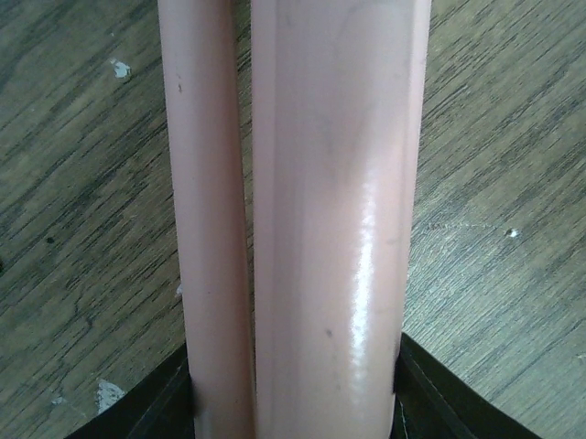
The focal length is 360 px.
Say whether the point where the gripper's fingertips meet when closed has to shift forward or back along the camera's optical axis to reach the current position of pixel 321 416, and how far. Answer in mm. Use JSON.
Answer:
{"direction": "back", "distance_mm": 28}

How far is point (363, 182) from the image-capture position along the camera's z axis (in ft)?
0.200

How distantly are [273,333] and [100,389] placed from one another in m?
0.060

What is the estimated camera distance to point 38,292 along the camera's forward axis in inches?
3.50

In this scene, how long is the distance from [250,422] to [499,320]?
0.262 feet

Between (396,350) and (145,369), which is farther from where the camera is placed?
(145,369)

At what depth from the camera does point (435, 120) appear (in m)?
0.096

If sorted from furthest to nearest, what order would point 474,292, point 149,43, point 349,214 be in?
1. point 474,292
2. point 149,43
3. point 349,214

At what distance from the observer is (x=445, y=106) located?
0.315 ft

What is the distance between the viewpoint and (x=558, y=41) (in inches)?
3.84

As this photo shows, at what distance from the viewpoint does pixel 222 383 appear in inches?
3.01

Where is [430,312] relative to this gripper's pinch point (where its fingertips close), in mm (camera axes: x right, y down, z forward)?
(39, -8, 10)

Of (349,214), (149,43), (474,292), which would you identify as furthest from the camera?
(474,292)

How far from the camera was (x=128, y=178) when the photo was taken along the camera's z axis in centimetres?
8.8

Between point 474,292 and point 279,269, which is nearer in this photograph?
point 279,269

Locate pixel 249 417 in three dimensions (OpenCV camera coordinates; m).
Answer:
(-0.011, 0.044, 0.080)

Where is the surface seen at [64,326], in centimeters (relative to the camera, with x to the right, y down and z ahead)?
(-6.0, 2.7, 9.1)

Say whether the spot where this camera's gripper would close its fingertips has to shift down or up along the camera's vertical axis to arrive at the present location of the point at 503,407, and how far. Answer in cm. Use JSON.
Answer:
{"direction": "down", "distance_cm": 2.5}

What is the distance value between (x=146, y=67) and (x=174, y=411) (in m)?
0.075

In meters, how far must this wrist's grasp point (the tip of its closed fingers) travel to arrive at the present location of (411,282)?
0.038

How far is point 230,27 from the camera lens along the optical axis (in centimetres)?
7.6

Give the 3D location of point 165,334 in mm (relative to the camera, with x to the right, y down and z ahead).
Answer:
(-35, 30, 95)

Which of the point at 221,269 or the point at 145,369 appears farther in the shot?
the point at 145,369

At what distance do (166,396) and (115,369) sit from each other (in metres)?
0.043

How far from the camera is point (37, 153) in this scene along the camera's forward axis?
8.4 centimetres

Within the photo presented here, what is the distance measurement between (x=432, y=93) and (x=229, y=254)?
6.8cm

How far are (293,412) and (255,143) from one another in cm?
5.2
